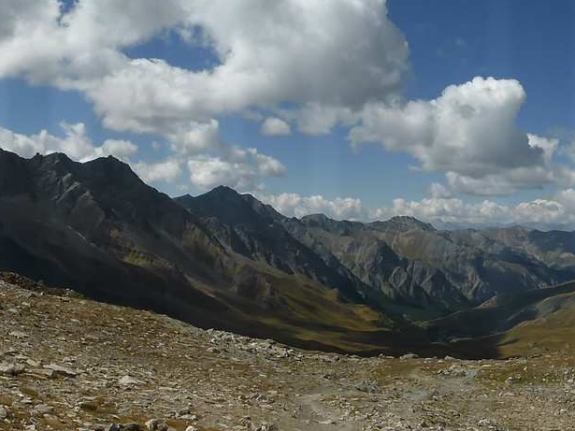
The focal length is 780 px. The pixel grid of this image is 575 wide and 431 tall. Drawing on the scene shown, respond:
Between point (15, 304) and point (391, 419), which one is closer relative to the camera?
point (391, 419)

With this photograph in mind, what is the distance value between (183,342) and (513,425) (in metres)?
18.8

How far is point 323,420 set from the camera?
105 feet

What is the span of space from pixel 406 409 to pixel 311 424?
892cm

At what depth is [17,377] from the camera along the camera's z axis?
2832 cm

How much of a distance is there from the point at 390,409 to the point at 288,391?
17.0ft

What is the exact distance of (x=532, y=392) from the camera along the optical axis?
51828mm

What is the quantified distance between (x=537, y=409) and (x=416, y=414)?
35.3 ft

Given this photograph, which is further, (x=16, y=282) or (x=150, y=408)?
(x=16, y=282)

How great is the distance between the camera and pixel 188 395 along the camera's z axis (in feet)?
104

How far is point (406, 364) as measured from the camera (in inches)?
2419

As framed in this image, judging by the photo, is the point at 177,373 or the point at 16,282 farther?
the point at 16,282

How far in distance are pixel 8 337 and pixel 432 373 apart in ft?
110

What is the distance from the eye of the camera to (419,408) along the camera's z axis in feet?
129

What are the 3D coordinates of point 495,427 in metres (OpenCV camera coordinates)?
(8.63, 8.98, 34.36)

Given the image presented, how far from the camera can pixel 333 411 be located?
3433 centimetres

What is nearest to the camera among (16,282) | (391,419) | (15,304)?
(391,419)

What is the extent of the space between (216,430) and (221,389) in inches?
368

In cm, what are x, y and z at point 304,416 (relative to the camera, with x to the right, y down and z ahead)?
(52, 823, 3244)

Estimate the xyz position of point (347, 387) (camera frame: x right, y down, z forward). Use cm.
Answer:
(309, 953, 4411)

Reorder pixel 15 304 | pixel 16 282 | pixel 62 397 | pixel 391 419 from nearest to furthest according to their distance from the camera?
pixel 62 397 → pixel 391 419 → pixel 15 304 → pixel 16 282

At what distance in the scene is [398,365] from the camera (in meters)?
60.4

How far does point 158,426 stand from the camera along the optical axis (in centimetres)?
2479
